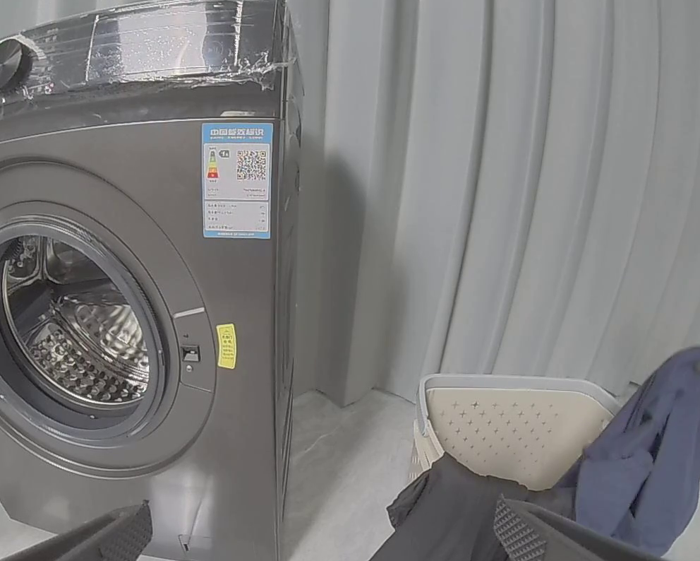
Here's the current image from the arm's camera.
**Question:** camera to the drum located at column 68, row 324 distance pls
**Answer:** That's 65.1 cm.

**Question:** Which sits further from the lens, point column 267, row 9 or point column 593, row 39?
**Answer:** Point column 593, row 39 is the more distant one.

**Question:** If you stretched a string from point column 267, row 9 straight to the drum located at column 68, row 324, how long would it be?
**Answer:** Straight line: 72.2 cm.

